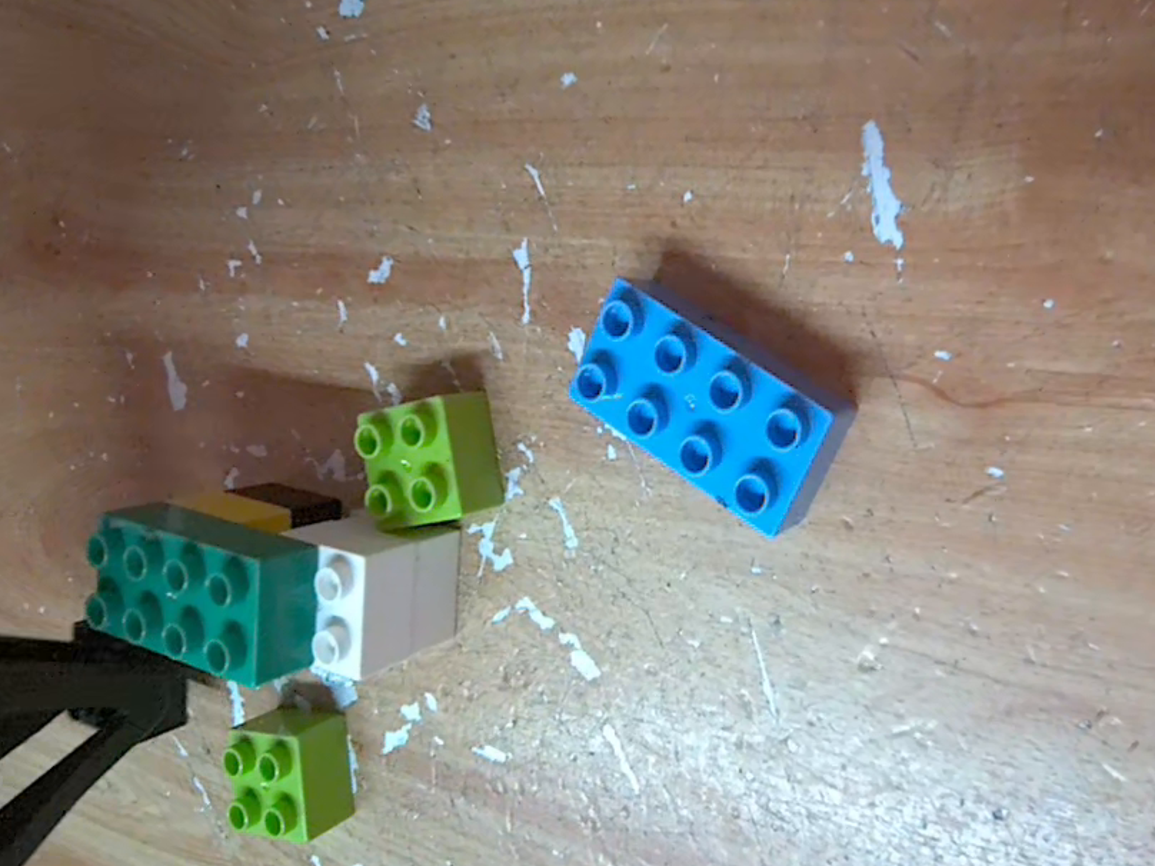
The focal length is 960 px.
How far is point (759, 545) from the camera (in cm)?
24.4
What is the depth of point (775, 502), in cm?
22.0
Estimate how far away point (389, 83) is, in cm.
28.4
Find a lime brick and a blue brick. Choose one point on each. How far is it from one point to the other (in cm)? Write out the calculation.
Lime brick: at (283, 762), depth ≈ 29.3 cm
Blue brick: at (741, 429), depth ≈ 22.2 cm
Offset across the image ≈ 16.7 cm
Depth offset = 29.3 - 22.2 = 7.1 cm
Distance = sqrt(offset across the image^2 + depth offset^2) = sqrt(16.7^2 + 7.1^2) = 18.1 cm
